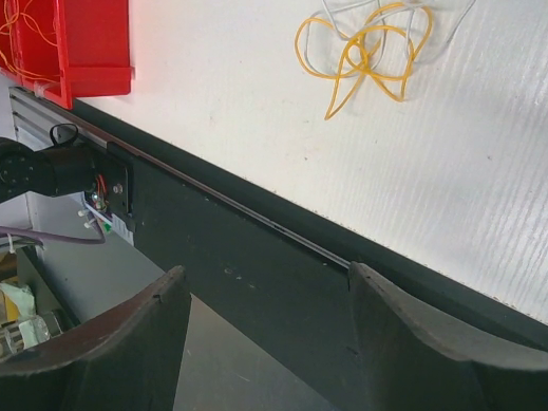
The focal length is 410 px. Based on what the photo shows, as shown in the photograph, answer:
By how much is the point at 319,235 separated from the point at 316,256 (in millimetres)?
19

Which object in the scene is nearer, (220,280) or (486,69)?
(486,69)

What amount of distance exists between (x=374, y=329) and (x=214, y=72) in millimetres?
317

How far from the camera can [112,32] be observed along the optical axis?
0.43 meters

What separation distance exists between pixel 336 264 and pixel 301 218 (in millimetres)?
49

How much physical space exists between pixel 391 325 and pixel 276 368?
0.34 metres

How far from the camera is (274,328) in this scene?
395mm

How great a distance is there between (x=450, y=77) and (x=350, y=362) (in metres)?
0.23

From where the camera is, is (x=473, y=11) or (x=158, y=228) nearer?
(x=473, y=11)

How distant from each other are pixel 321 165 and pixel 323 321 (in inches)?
5.30

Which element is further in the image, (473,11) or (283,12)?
(283,12)

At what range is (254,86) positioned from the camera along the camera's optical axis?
349 millimetres

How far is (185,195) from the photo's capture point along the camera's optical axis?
0.45 m

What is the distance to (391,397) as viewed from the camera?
9.8 cm

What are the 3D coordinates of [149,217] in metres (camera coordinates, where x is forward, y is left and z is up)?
(0.503, 0.152, -0.014)

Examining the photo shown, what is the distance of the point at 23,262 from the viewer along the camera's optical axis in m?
0.87

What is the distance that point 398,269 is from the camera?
0.30 metres

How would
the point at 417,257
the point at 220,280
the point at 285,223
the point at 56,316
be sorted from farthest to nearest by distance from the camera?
the point at 56,316
the point at 220,280
the point at 285,223
the point at 417,257

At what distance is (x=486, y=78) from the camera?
23.2cm

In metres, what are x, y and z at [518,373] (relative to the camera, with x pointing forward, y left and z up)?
(0.048, -0.029, -0.020)

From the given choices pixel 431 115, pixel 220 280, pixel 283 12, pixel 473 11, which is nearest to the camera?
pixel 473 11

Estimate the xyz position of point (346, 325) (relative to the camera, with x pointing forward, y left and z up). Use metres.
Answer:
(0.336, -0.060, -0.099)

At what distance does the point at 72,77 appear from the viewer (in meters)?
0.42
